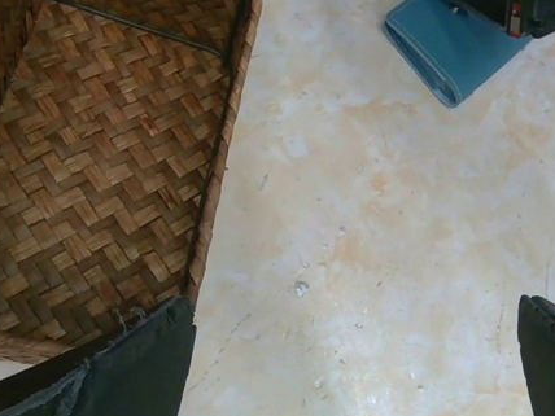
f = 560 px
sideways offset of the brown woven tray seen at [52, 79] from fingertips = 15.8 cm left
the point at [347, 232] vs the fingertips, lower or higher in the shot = higher
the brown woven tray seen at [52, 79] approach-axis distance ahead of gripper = 16.9 cm
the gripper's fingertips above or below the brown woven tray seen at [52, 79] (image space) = below
